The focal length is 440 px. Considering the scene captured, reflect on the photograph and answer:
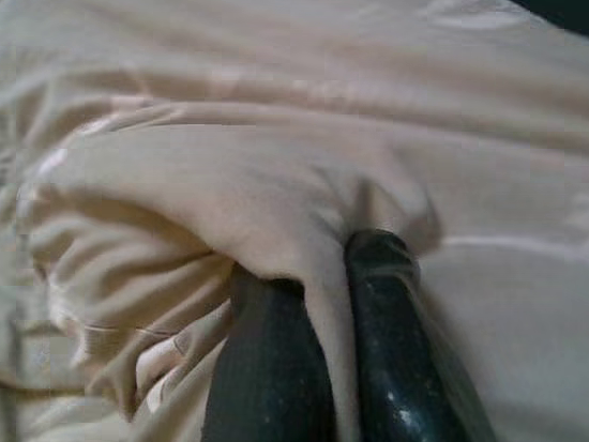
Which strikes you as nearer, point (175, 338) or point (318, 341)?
point (318, 341)

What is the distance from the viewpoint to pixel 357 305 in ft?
0.21

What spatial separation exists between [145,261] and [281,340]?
0.07m

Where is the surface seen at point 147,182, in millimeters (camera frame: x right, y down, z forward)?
(-34, -9, 100)

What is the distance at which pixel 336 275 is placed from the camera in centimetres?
6.7

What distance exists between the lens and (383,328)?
60mm

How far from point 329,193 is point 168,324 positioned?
5.3 cm

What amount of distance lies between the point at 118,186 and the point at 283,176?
44 millimetres

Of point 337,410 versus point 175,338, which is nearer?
point 337,410

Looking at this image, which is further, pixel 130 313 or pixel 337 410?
pixel 130 313

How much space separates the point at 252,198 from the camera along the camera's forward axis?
78 millimetres

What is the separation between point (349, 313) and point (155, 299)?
0.208 ft

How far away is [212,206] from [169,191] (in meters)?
0.02

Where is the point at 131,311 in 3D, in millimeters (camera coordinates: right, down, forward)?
(-44, 25, 114)

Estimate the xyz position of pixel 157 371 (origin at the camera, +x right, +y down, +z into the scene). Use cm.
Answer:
(-3.5, 3.9, 10.8)

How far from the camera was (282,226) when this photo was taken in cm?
7.2

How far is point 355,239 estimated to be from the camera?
76 millimetres

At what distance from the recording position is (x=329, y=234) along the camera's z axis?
7.5cm

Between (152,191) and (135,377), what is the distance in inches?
2.25

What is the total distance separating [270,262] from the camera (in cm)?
6.7

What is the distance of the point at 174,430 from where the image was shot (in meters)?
0.09
